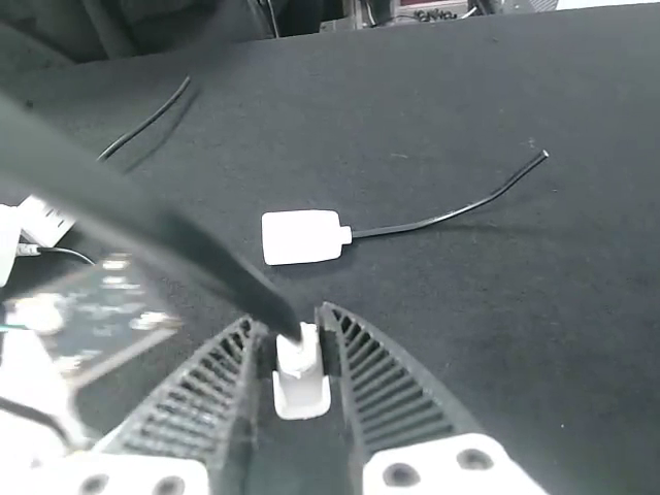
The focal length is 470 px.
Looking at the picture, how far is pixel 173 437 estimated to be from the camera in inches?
3.23

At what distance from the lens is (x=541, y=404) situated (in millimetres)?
234

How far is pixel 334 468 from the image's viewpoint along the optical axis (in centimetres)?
23.1

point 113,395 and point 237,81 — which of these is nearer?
point 113,395

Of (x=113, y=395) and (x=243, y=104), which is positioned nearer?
(x=113, y=395)

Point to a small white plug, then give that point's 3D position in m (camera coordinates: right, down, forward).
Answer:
[301,387], at (-0.006, 0.038, 0.120)

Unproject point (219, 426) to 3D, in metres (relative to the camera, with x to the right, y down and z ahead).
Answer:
(-0.019, 0.033, 0.085)

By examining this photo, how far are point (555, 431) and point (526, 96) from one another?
22.9 centimetres

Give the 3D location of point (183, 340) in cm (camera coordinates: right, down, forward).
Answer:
(-8.2, 5.9, 27.5)

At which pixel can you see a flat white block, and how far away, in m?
[301,237], 0.285 m

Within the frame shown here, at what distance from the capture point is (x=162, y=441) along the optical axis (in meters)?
0.08

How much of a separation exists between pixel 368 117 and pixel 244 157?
9.6 cm

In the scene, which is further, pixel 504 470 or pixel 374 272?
pixel 374 272

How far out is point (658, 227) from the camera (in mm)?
275

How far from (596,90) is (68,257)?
0.38 meters

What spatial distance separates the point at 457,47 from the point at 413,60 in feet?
0.12

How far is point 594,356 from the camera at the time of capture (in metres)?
0.24

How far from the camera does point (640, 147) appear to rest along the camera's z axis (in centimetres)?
30.5

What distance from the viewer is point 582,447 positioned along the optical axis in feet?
0.73
